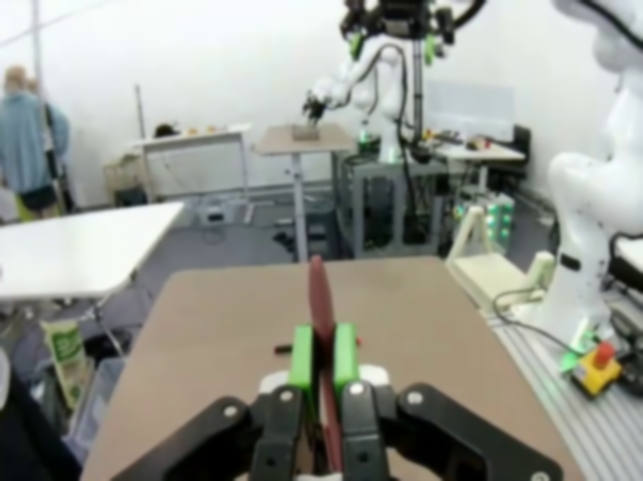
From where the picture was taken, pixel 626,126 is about 0.49m away.
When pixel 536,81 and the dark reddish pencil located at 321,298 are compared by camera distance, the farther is pixel 536,81.
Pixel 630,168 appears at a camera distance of 0.48m.
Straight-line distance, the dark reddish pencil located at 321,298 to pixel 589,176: 0.66m.
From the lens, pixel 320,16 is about 3.61m away.
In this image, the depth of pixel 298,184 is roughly 2.40m.
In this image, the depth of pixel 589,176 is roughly 0.55m.
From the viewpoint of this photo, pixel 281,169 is 4.31m away.
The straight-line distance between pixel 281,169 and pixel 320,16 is 1.87m.
